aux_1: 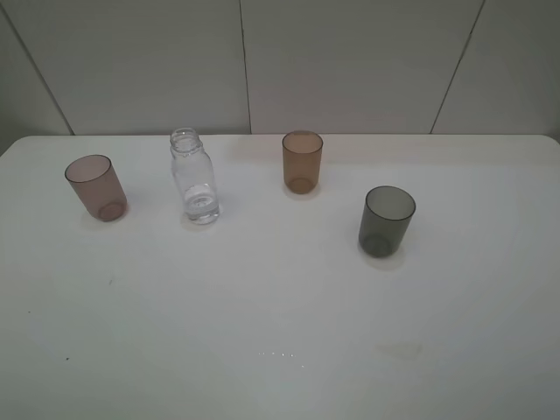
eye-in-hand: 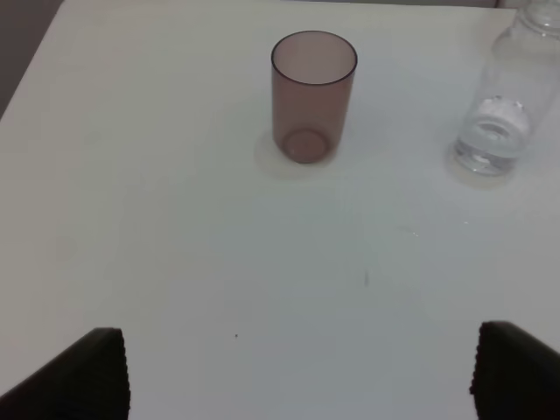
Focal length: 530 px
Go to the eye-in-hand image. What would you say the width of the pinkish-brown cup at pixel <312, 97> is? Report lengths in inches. 2.3
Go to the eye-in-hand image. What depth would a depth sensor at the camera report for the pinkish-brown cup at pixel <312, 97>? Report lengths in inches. 15.5
